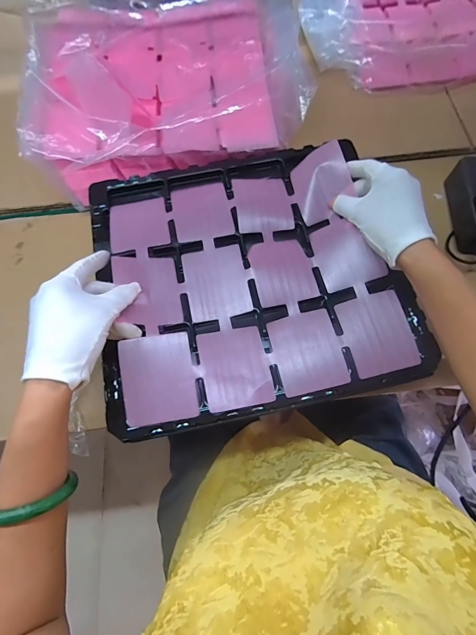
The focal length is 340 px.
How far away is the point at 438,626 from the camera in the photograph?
0.169m

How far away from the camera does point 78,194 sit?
50.1 cm

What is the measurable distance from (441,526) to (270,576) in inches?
4.76

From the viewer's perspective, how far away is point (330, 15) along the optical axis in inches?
22.85

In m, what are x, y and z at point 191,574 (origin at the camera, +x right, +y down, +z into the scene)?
(-0.031, 0.174, 0.228)

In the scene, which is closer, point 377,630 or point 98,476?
point 377,630

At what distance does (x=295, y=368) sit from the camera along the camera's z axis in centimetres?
36.8

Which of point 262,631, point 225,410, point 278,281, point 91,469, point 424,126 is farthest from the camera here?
point 91,469

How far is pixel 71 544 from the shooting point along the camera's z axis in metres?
0.987

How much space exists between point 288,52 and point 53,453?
1.866ft

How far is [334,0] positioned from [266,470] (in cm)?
81.6

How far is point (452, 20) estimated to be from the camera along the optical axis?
607mm

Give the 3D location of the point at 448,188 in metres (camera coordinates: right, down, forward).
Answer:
(0.321, -0.197, 0.513)

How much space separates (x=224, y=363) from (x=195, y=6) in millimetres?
592

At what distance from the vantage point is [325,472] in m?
0.306

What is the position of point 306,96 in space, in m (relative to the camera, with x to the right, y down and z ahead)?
(0.089, -0.288, 0.439)

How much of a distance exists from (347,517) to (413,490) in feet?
0.194

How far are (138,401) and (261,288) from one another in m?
0.185

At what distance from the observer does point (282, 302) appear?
396 millimetres

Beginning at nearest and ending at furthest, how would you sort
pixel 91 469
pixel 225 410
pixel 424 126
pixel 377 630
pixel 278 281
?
pixel 377 630 < pixel 225 410 < pixel 278 281 < pixel 424 126 < pixel 91 469

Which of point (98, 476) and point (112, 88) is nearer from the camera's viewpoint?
point (112, 88)

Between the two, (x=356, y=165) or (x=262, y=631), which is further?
(x=356, y=165)

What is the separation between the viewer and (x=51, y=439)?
0.915ft
